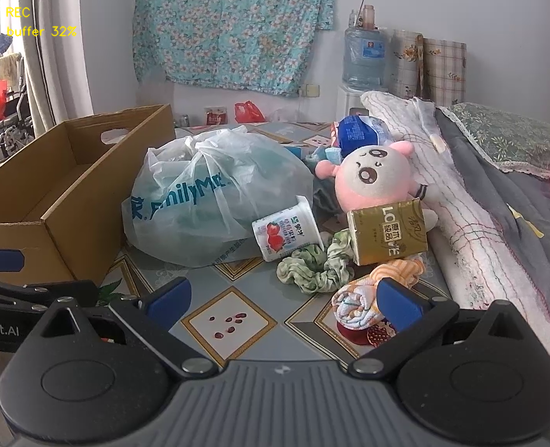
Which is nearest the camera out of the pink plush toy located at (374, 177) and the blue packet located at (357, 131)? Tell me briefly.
The pink plush toy.
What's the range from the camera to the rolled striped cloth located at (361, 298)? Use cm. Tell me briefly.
Depth: 24.9 cm.
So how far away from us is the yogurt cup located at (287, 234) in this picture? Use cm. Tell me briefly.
The yogurt cup located at (287, 234) sits about 32.1 cm away.
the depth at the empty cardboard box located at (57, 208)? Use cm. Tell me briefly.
Looks like 23.9 cm.
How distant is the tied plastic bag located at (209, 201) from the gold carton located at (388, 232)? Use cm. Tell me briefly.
Best guess: 20.1 cm.
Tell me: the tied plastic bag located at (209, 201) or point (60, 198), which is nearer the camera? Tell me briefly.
Pretty sure it's point (60, 198).
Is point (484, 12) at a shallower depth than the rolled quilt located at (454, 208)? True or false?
False.
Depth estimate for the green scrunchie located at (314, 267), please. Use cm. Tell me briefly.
Its depth is about 31.8 cm.
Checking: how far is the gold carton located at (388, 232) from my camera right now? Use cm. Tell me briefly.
I'd say 28.4 cm.
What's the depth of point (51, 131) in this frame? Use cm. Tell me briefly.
The camera is 49.3 cm from point (51, 131).
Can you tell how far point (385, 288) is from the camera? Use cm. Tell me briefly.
Close to 12.0 cm.
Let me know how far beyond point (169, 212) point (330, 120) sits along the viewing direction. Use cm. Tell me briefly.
Roughly 167.4 cm farther from the camera.
